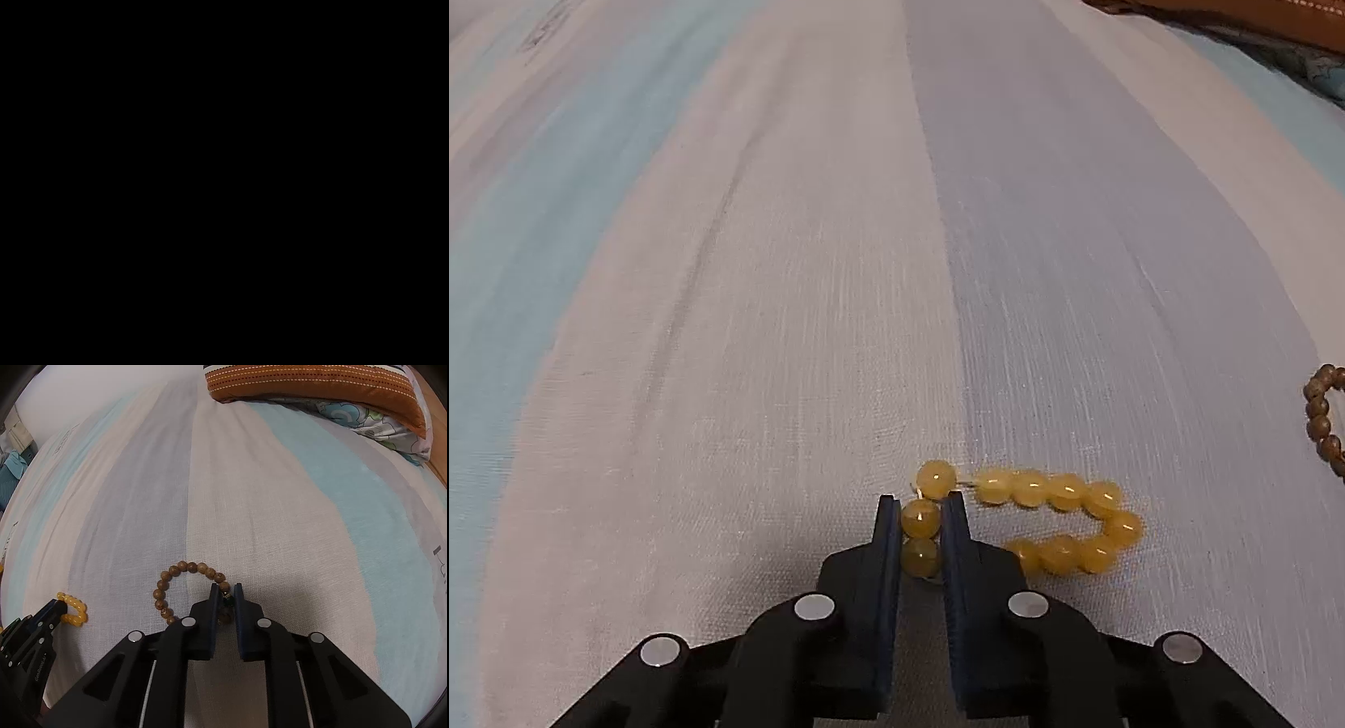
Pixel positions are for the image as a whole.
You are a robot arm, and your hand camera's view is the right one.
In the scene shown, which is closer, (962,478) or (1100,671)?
(1100,671)

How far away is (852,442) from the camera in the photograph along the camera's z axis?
13.0 centimetres

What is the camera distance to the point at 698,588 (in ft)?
0.35

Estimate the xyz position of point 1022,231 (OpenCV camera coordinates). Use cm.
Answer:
(4.7, -5.0, 18.0)

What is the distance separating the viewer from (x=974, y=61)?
0.952 feet

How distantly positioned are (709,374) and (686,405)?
0.041ft

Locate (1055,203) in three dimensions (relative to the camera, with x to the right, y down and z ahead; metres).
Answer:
(0.064, -0.067, 0.191)

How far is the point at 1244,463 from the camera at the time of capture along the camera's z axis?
0.12 m

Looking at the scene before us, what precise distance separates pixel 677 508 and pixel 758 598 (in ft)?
0.11

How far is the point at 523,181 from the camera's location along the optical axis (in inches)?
9.49

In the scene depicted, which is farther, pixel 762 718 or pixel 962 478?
pixel 962 478

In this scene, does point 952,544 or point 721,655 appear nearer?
point 721,655

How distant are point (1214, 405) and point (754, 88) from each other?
0.30m

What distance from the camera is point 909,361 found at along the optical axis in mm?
145

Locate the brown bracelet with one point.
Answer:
(1325, 431)

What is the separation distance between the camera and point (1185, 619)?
0.321 ft

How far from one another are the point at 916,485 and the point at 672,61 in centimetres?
39.9

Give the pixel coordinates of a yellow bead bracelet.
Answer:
(1051,516)

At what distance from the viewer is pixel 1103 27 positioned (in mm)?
365

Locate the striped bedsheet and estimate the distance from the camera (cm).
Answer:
(759,268), 17.1 cm
